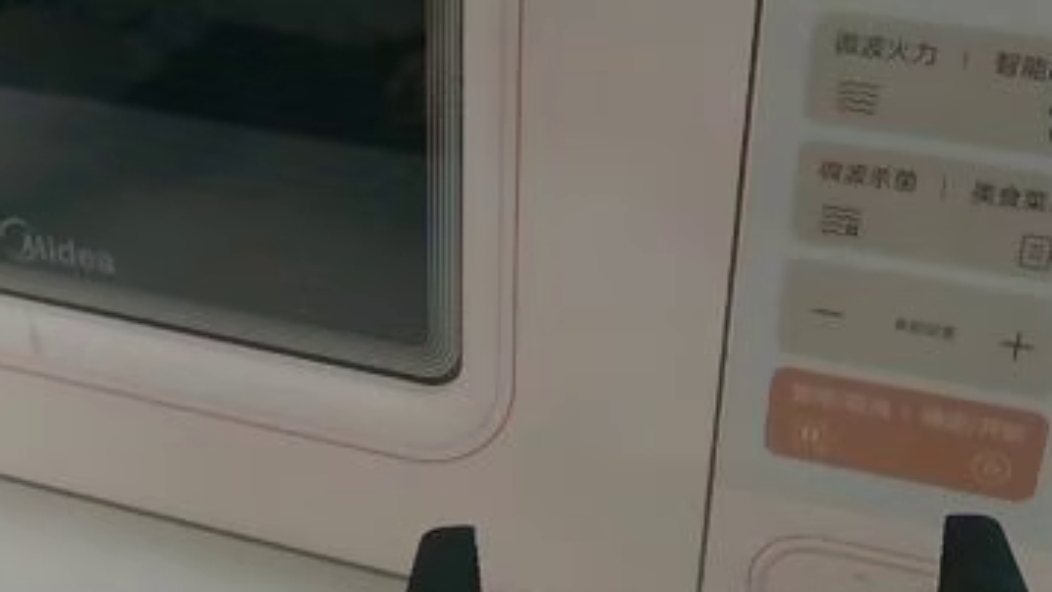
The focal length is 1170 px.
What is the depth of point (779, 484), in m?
0.26
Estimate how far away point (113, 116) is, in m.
0.28
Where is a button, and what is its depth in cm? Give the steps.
Pixel: (923, 78)
Edges: (959, 138), (974, 30)
Span in the image = √((974 − 959)² + (138 − 30)²) = 109 px
Actual span ≈ 2.1 cm
Depth = focal length × actual span / span in the image = 1170 × 2.1 / 109 = 22.5 cm
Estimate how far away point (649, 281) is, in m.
0.25
